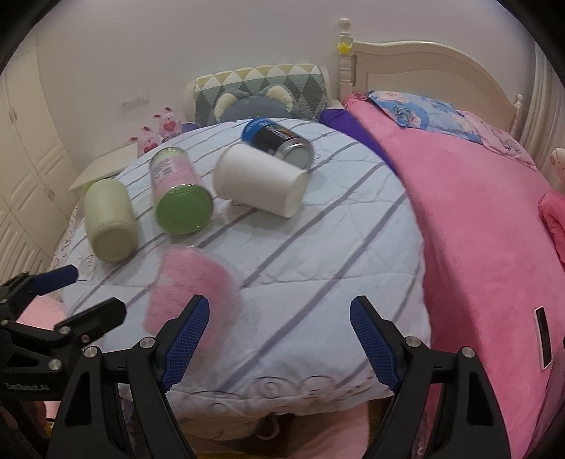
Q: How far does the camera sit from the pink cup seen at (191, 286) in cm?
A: 13.6 centimeters
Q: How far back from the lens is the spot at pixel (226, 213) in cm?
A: 25.5 centimeters
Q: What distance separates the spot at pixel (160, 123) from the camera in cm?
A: 77.1 centimeters
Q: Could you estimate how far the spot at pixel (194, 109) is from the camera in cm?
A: 91.1 centimeters
